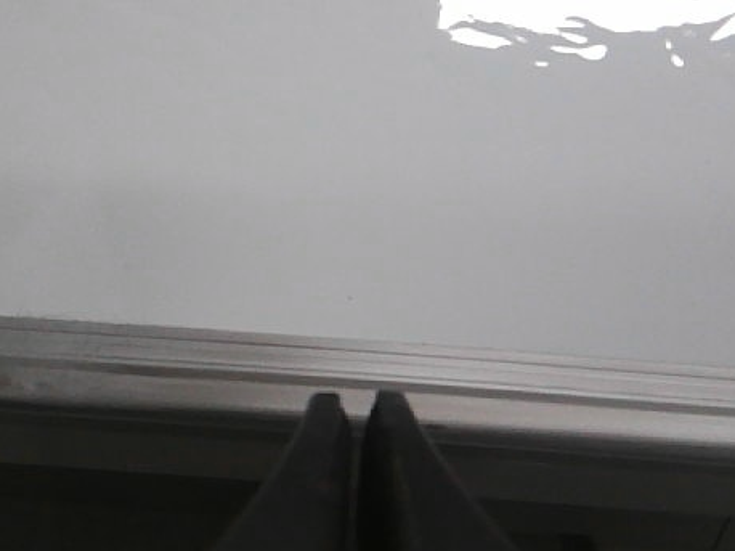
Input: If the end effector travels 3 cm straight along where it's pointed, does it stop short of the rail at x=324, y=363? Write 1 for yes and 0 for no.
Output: 1
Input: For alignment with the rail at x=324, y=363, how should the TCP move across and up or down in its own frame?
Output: left by 0.7 cm, down by 2.4 cm
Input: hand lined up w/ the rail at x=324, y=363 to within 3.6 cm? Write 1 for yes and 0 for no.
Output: 1
